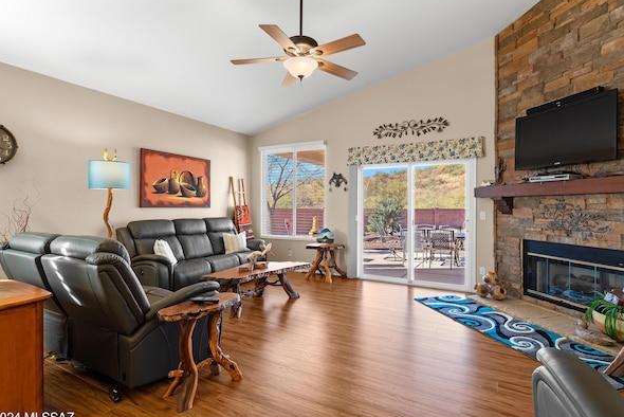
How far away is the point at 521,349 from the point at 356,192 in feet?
11.5

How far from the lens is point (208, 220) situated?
19.1 feet

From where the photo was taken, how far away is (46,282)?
2.39 m

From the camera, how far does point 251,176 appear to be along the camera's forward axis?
7.08m

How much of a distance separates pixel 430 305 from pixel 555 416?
3164 mm

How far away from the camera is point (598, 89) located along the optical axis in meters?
3.31

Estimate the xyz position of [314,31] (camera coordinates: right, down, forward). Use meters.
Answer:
(0.03, -2.03, 3.90)

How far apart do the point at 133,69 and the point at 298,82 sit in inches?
85.2

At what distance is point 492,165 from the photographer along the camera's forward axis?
4758 mm

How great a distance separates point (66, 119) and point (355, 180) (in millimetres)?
4162

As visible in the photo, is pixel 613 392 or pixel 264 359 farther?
pixel 264 359

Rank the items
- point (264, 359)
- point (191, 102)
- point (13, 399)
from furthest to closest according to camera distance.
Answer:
point (191, 102), point (264, 359), point (13, 399)

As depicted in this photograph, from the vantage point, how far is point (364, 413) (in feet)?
6.64

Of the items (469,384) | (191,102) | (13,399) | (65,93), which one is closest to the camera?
(13,399)

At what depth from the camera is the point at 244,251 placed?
576 centimetres

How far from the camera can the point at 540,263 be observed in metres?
4.13

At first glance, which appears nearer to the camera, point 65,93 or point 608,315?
point 608,315

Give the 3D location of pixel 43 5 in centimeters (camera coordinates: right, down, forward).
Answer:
(-228, -172, 295)

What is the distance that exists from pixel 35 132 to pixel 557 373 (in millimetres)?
5063

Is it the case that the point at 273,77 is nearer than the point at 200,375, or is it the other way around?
the point at 200,375

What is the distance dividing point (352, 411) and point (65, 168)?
14.0 feet

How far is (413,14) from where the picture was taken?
12.6 feet

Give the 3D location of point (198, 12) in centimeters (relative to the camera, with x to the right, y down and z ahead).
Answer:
(-109, -189, 330)
